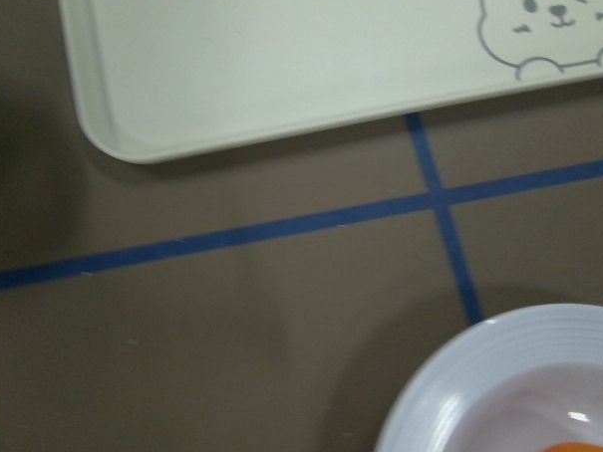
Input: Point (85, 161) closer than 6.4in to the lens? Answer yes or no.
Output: No
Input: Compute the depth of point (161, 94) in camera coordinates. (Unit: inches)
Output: About 11.0in
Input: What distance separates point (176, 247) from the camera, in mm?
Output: About 263mm
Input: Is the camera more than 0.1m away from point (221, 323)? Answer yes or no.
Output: Yes
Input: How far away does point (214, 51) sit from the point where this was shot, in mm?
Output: About 286mm
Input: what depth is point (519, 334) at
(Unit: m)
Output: About 0.228m
